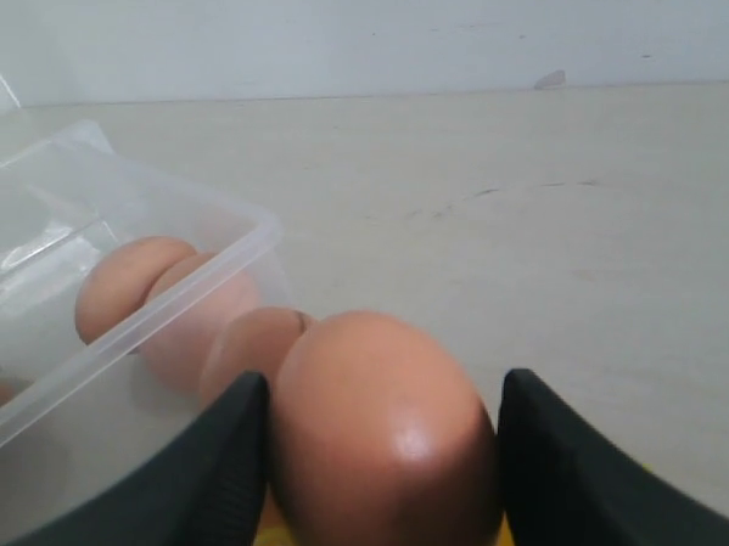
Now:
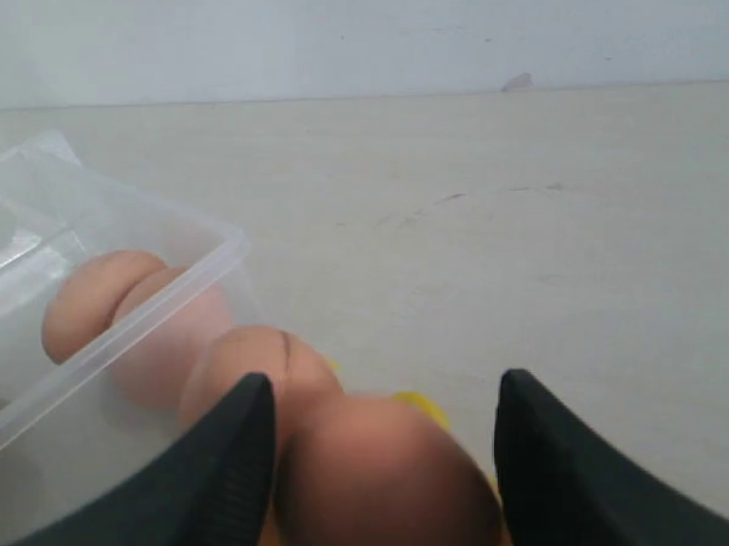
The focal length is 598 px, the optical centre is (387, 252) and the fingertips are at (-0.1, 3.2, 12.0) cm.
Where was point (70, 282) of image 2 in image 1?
[102, 266]
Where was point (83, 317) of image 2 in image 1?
[115, 300]
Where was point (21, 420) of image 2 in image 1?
[45, 401]
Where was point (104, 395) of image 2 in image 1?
[134, 374]
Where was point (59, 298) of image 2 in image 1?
[90, 281]
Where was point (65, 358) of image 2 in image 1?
[94, 339]
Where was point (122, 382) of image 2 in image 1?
[152, 362]
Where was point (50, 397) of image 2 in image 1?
[76, 378]
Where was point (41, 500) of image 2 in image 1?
[68, 478]
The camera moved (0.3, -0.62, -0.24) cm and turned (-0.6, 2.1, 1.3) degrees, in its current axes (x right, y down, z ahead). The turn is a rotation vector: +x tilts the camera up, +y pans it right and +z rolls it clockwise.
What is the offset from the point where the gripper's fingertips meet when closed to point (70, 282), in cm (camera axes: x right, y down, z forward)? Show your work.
In image 1: (102, 266)
Lens distortion: small
Without the rotation = (102, 266) rotated by (0.6, -2.1, -1.3) degrees = (75, 267)
Disparity in y = 267 - 282 = -15 px
Pixels from centre = 267 - 252 = 15 px
Depth = (focal length * move down - pixels from centre * move ahead) / disparity = (598 * (-0.62) - 15 * (-0.24)) / (-15) = (-370.76 - (-3.6)) / (-15) = -367.16 / (-15) = 24.5 cm
Right of the camera: about -12.8 cm
Down from the camera: about 1.2 cm
From the fingertips = (right, down, depth) - fingertips = (-12.8, 1.2, 24.5) - (-0.1, 3.2, 12.0) = (-12.7, -2.0, 12.5) cm
Is that point where the fingertips would close? no
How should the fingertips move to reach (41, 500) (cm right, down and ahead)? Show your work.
In image 1: (68, 478)
Lens distortion: small
Without the rotation = (68, 478) rotated by (0.6, -2.1, -1.3) degrees = (46, 483)
Disparity in y = 483 - 500 = -17 px
Pixels from centre = 483 - 252 = 231 px
Depth = (focal length * move down - pixels from centre * move ahead) / disparity = (598 * (-0.62) - 231 * (-0.24)) / (-17) = (-370.76 - (-55.44)) / (-17) = -315.32 / (-17) = 18.5 cm
Right of the camera: about -10.5 cm
Down from the camera: about 7.6 cm
From the fingertips = (right, down, depth) - fingertips = (-10.5, 7.6, 18.5) - (-0.1, 3.2, 12.0) = (-10.4, 4.4, 6.5) cm
Is that point where the fingertips would close? no
